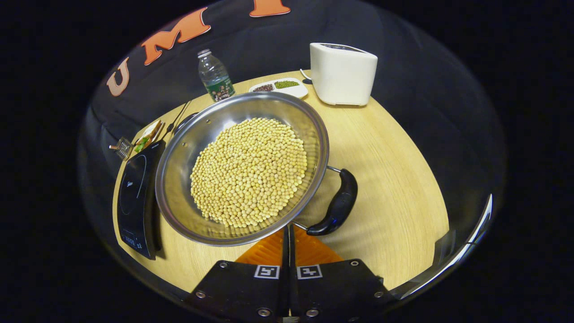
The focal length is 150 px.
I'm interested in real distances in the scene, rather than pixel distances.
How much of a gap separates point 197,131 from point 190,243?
0.231m

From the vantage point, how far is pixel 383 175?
0.620ft

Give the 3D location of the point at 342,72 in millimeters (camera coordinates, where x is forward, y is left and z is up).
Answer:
(197, -102, 196)

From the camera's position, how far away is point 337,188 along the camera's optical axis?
0.188 m

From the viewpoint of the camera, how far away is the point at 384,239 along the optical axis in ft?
0.453

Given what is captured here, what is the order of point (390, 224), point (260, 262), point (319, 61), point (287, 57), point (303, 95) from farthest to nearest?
point (287, 57)
point (303, 95)
point (319, 61)
point (390, 224)
point (260, 262)

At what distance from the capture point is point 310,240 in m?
0.105

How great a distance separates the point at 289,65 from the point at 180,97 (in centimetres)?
53.8

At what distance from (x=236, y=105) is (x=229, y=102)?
1.6 cm

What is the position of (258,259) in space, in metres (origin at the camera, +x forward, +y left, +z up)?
(0.077, 0.020, -0.074)

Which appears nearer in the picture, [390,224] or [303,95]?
[390,224]

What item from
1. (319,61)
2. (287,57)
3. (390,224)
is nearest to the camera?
(390,224)

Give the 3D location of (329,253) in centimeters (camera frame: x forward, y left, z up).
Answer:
(8.2, -3.0, -7.3)

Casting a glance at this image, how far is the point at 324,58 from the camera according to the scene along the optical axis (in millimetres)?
185

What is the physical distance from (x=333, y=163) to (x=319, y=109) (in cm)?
15.3

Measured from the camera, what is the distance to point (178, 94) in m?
0.458

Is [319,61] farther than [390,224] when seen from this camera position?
Yes

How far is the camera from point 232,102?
0.743 feet

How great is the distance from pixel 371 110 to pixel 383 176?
0.188 m

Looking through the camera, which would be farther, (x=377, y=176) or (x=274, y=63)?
(x=274, y=63)

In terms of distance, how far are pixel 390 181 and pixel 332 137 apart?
0.438ft

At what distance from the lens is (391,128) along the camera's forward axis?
0.235 metres

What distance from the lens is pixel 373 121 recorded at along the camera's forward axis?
250mm
